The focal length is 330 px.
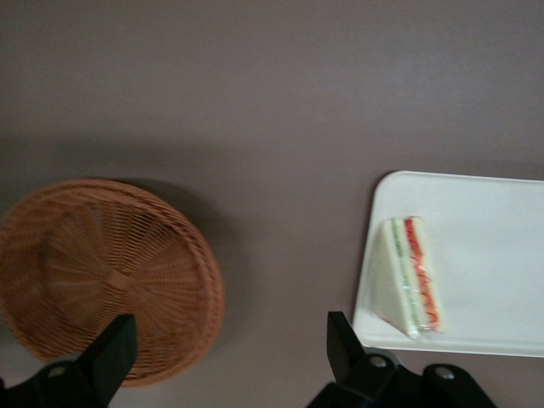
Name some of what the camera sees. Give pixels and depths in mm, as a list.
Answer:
- basket (106, 275): 444 mm
- sandwich (410, 274): 394 mm

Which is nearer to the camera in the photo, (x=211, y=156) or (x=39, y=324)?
(x=211, y=156)

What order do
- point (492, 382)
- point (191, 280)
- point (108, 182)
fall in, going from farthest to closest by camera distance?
point (492, 382) > point (191, 280) > point (108, 182)

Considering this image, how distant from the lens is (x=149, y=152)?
411 millimetres

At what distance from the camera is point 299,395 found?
523mm

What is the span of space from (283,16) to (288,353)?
455 millimetres

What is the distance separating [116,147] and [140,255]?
0.464 ft

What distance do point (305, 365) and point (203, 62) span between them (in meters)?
0.45

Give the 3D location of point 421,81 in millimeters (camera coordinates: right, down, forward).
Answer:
(174, -151, 388)

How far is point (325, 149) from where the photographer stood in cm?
41.1

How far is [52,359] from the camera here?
0.44m

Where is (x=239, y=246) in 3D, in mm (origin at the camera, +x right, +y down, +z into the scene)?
(-48, 51, 448)

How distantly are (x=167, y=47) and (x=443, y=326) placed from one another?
0.45m

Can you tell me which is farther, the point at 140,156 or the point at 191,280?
the point at 191,280

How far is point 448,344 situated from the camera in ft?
1.62

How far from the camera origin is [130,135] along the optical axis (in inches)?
15.95

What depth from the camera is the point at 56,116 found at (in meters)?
0.40

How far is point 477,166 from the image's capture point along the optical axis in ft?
1.37
